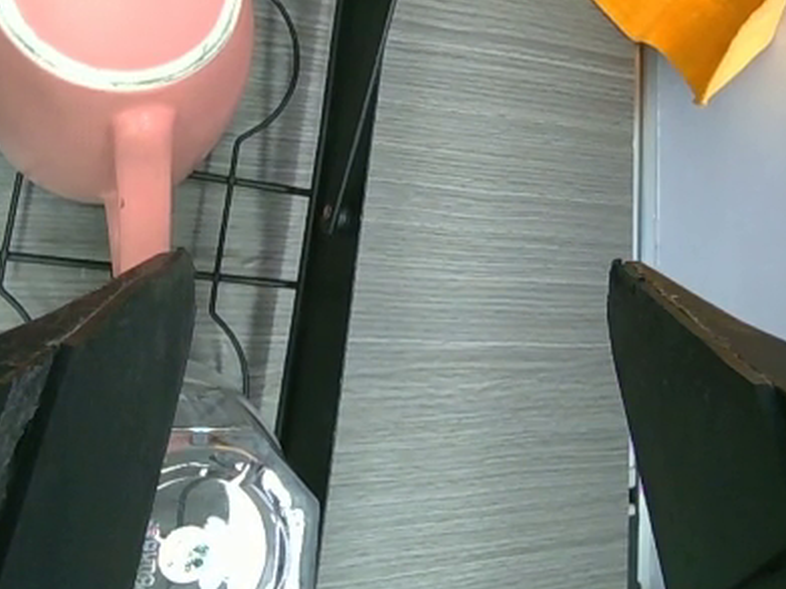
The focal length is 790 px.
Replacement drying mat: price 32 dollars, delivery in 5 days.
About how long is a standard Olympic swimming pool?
50 metres
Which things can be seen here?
A pink mug, a black wire rack, a clear glass item, a grey wood-grain surface, something orange and the two dark gripper fingers are in view.
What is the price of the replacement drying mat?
The replacement drying mat costs 32 dollars.
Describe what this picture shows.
An open gripper is above a grey wood-grain surface, beside a black wire rack with drinkware on it.
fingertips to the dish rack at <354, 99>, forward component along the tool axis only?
Approximately 12.1 centimetres.
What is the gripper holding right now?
Nothing, its jaws are open
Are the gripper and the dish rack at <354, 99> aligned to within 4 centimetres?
No
